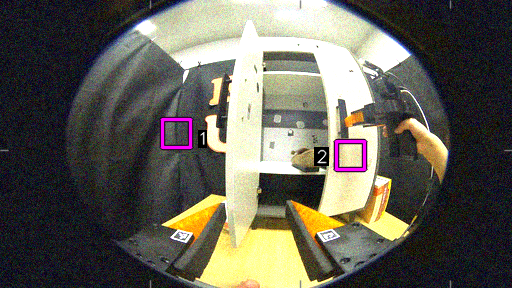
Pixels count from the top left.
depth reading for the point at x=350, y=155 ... 0.35 m
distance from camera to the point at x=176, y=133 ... 0.89 m
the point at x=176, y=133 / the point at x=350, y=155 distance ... 1.11 m
